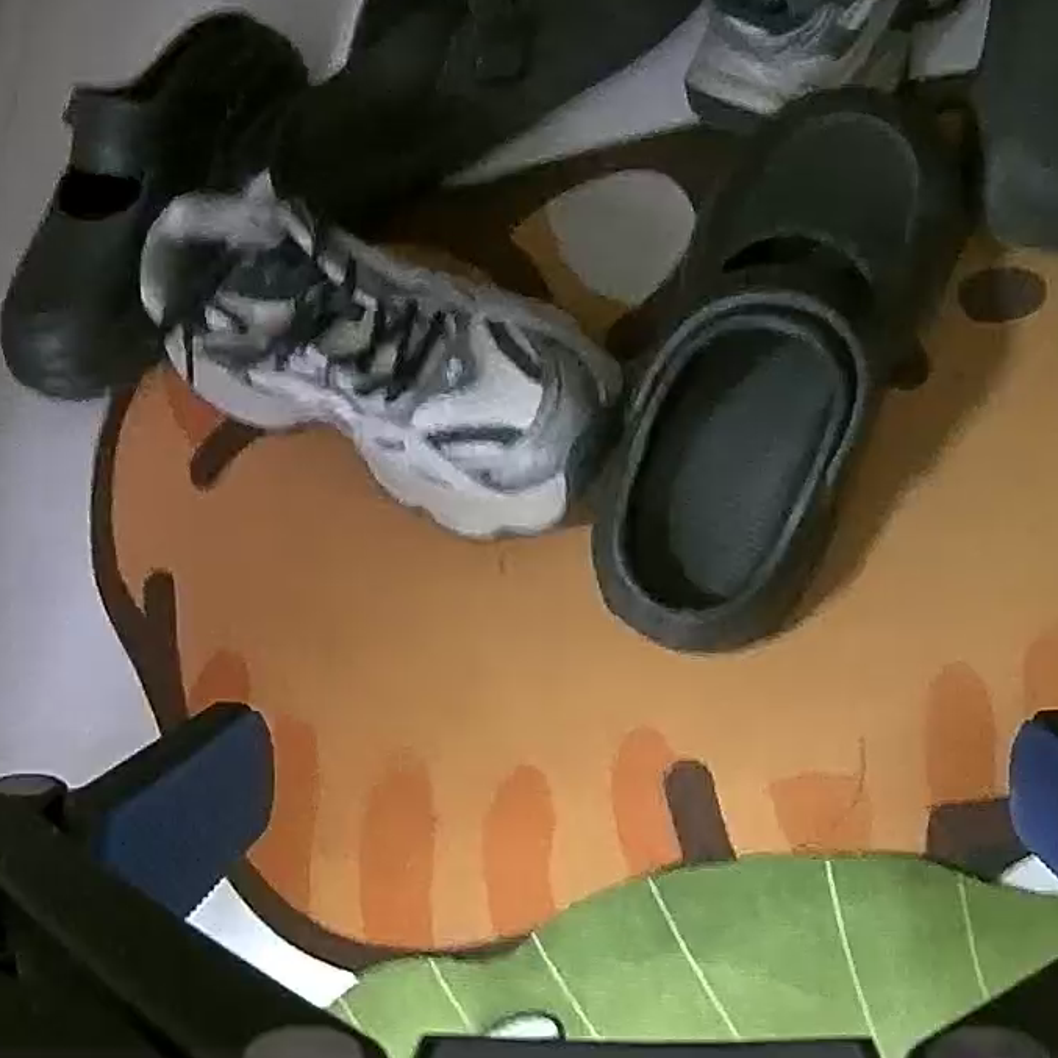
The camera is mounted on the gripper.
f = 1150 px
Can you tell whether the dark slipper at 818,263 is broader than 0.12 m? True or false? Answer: false
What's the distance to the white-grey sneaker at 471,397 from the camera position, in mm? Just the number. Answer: 486
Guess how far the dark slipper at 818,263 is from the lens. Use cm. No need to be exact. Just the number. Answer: 46
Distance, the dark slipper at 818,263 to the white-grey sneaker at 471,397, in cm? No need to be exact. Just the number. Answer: 16
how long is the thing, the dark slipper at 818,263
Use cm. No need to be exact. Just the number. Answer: 25
